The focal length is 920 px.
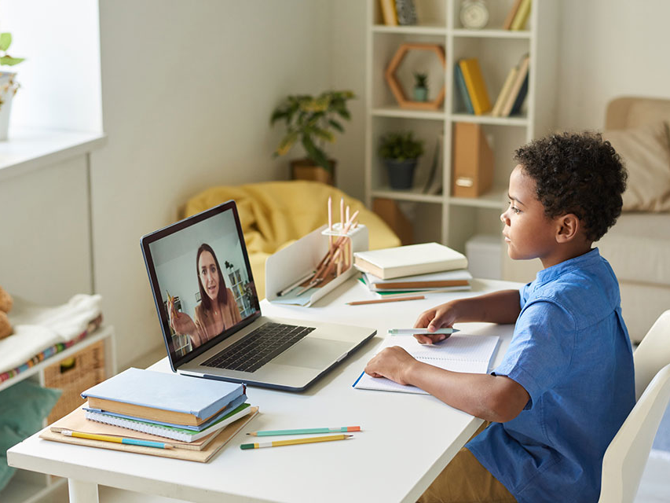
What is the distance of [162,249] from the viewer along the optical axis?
157cm

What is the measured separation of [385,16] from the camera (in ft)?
14.0

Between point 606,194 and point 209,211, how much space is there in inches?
28.1

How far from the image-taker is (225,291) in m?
1.75

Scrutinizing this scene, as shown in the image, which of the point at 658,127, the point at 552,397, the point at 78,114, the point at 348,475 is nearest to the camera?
the point at 348,475

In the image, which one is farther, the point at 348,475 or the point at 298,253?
the point at 298,253

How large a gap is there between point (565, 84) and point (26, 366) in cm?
303

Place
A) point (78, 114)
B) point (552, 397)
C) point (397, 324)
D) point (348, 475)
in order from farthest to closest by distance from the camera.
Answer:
point (78, 114)
point (397, 324)
point (552, 397)
point (348, 475)

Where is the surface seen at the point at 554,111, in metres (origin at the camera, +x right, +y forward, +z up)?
(1.07, 4.45, 0.68)

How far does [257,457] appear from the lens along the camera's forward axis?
4.37ft

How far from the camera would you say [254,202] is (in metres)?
3.79

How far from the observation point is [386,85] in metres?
4.50

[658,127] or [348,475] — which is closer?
[348,475]

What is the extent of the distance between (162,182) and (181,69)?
447 mm

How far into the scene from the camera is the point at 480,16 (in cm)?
411

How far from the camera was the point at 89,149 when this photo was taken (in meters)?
3.09

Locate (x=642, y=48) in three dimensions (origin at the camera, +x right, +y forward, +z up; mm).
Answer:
(1420, 4234, 939)

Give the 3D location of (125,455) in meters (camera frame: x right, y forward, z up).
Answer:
(-0.31, 1.34, -0.30)

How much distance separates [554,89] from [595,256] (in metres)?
2.96

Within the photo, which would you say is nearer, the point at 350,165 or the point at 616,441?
the point at 616,441

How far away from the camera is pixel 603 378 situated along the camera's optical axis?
5.10 feet

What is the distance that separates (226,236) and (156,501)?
92 cm

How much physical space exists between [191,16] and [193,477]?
2.65 m
